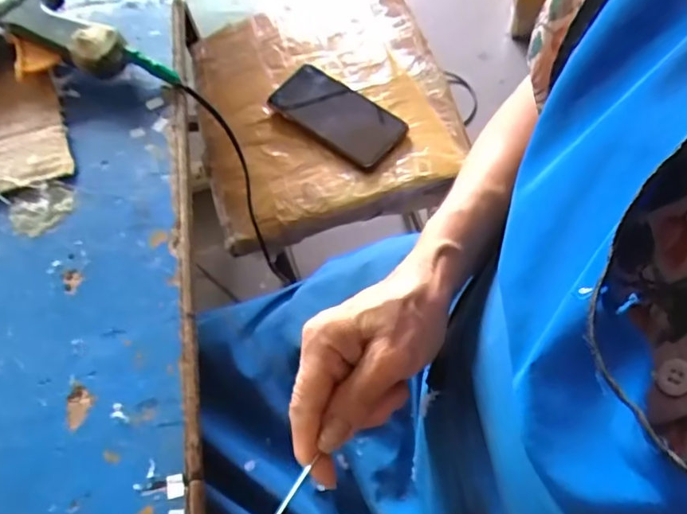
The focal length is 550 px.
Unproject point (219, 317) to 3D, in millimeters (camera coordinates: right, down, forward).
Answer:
(-96, 51, 453)

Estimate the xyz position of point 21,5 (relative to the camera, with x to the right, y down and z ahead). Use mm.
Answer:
(-227, -178, 450)

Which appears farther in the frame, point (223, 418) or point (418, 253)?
point (223, 418)

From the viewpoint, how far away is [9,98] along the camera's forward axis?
1.467 ft

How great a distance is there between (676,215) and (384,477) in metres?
0.25

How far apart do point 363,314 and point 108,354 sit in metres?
0.17

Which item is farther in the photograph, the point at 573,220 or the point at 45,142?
the point at 45,142

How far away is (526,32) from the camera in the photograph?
4.206 feet

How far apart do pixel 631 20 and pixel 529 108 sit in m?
0.16

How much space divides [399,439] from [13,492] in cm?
22.1

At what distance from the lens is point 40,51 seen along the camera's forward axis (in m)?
0.45

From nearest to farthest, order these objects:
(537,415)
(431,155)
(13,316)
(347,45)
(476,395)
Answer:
(537,415) < (476,395) < (13,316) < (431,155) < (347,45)

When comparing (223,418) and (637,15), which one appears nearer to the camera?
(637,15)

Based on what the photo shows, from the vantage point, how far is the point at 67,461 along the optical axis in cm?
32.1

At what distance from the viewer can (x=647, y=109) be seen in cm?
18.8

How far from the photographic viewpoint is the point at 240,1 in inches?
60.06

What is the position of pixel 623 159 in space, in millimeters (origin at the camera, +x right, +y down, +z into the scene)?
(103, -36, 193)

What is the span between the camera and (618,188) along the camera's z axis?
0.628 feet

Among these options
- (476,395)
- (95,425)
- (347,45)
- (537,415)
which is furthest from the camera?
(347,45)

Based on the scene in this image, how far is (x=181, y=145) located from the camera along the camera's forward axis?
0.43 metres

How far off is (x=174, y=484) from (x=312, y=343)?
117 millimetres

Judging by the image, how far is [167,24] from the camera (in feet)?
1.60

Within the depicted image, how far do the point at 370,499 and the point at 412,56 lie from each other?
1.868 ft
